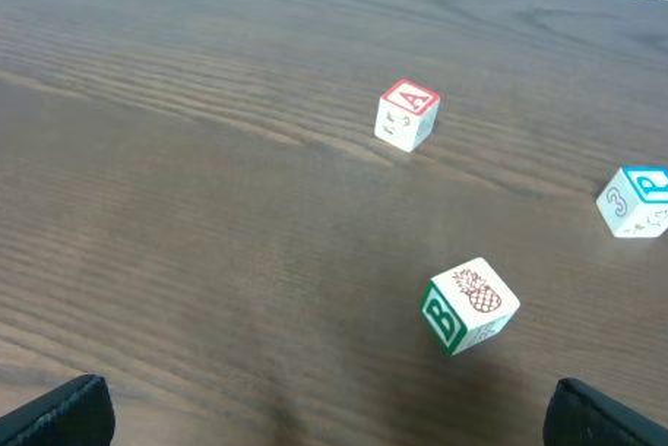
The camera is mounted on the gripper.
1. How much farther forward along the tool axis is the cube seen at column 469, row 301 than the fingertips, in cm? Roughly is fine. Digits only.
11
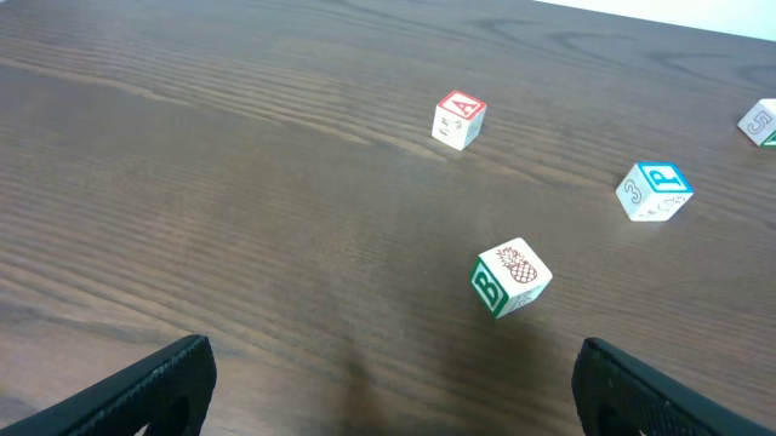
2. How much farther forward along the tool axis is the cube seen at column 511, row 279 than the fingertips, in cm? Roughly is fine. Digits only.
10
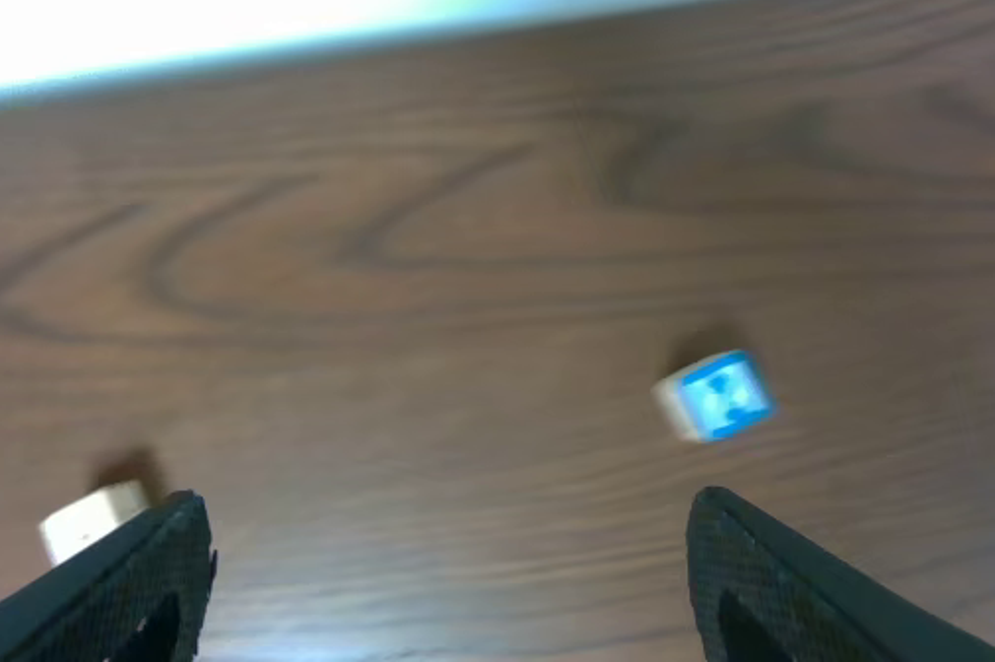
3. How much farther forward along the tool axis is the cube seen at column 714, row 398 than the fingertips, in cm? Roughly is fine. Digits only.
16
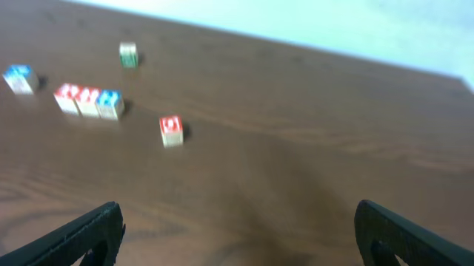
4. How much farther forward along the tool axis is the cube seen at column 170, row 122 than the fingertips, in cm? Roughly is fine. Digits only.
26
